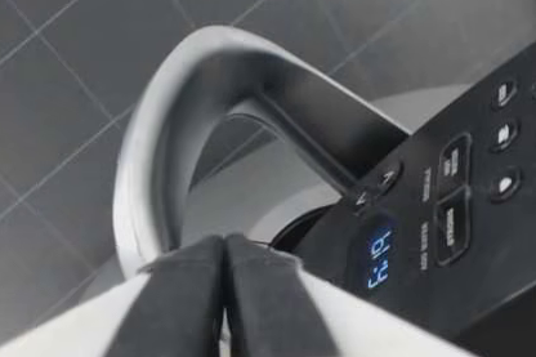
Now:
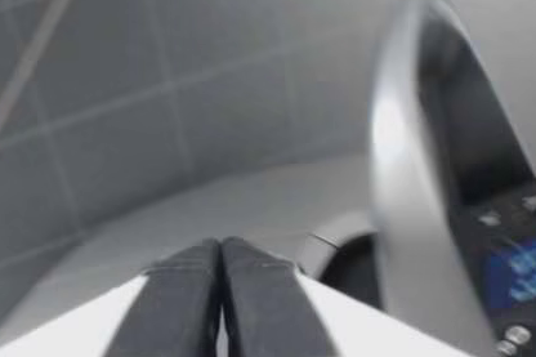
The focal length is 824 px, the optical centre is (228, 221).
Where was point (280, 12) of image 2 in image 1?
[190, 16]
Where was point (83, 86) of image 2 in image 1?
[39, 153]
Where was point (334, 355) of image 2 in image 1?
on the gripper
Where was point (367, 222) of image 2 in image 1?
[299, 204]
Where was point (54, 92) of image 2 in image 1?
[17, 167]
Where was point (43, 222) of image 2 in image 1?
[58, 272]
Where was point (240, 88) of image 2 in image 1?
hidden
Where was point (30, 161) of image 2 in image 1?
[23, 229]
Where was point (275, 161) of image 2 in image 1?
[248, 143]
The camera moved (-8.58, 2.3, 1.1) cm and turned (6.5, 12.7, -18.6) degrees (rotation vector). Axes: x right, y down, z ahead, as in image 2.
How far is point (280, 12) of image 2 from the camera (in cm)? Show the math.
Match in image 1: (190, 16)
Lens distortion: small
With the camera's turn undone = (190, 16) rotated by (-6.5, -12.7, 18.6) degrees = (62, 77)
Shift in x = 62 - 280 = -218 px
Pixels from centre = 62 - 228 = -166 px
Depth = (focal length × move right - pixels from centre × move ahead) / shift = (824 × (-8.58) - (-166) × 1.1) / (-218) = (-7069.92 - (-182.6)) / (-218) = -6887.32 / (-218) = 31.6 cm
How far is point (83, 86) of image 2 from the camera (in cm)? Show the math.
Match in image 1: (39, 153)
Lens distortion: small
With the camera's turn undone = (39, 153) rotated by (-6.5, -12.7, 18.6) degrees = (-142, 152)
Shift in x = -142 - 83 = -225 px
Pixels from centre = -142 - 228 = -370 px
Depth = (focal length × move right - pixels from centre × move ahead) / shift = (824 × (-8.58) - (-370) × 1.1) / (-225) = (-7069.92 - (-407)) / (-225) = -6662.92 / (-225) = 29.6 cm
